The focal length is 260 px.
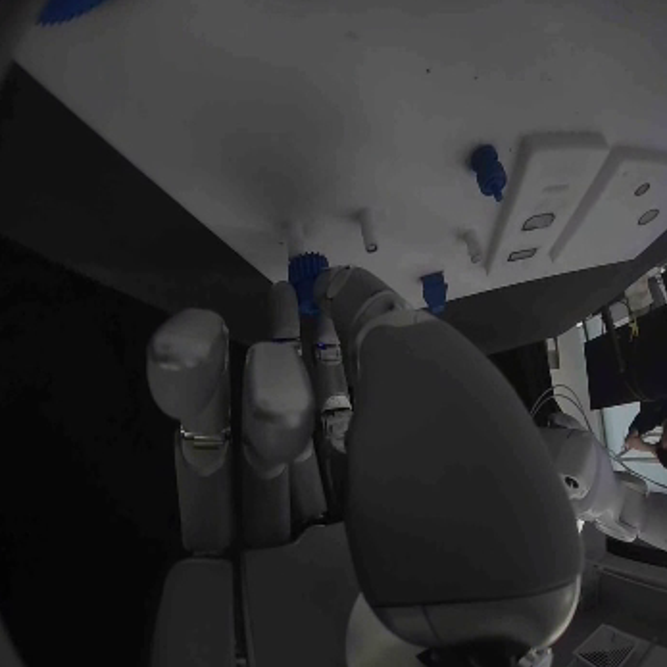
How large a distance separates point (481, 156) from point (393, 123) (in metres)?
0.046

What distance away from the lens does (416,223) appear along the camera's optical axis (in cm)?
14.9

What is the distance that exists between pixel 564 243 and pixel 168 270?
29.2 cm

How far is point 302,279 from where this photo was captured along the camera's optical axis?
5.76 inches

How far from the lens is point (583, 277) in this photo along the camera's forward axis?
0.224 meters

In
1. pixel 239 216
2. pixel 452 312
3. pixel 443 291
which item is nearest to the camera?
pixel 239 216

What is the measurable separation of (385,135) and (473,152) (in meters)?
0.046

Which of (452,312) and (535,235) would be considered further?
(452,312)

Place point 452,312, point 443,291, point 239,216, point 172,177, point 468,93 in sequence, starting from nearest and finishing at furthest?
point 468,93
point 172,177
point 239,216
point 443,291
point 452,312

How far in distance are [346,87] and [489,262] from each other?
160 millimetres

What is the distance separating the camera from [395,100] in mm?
84

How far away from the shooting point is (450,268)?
19.9cm

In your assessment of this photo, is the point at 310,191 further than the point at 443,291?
No

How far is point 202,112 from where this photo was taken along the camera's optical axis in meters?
0.079

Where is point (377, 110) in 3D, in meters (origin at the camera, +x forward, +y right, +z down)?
(0.088, 0.015, -0.071)

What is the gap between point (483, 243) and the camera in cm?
16.8

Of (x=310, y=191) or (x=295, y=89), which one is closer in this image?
(x=295, y=89)

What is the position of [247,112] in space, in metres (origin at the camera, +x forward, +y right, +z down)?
(0.083, -0.034, -0.066)

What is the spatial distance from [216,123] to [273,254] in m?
0.081

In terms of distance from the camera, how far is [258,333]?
0.900ft

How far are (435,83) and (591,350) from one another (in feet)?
5.633

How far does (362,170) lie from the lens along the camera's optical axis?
4.45 inches

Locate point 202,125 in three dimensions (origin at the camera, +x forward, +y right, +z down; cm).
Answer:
(8.3, -5.2, -6.4)
